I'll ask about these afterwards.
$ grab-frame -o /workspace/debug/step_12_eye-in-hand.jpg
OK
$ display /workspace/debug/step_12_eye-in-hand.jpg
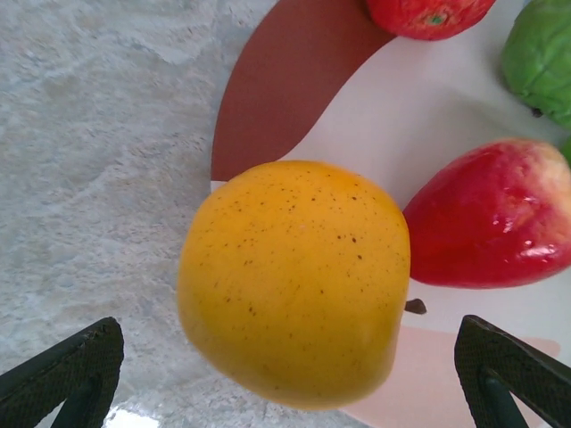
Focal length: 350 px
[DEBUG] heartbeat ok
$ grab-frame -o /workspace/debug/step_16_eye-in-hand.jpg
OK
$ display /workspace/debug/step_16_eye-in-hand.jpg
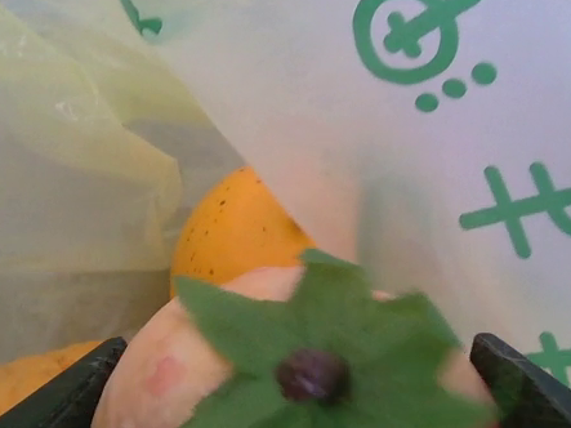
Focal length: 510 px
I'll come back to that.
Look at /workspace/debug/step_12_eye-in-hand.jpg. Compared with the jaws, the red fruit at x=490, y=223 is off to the right.
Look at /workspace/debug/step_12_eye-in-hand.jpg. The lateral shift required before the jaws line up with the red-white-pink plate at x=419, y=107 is seven centimetres right.
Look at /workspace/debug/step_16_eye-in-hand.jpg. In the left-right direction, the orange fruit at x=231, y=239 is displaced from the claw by two centimetres left.
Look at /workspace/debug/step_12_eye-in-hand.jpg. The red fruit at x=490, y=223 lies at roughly thirteen centimetres from the camera.
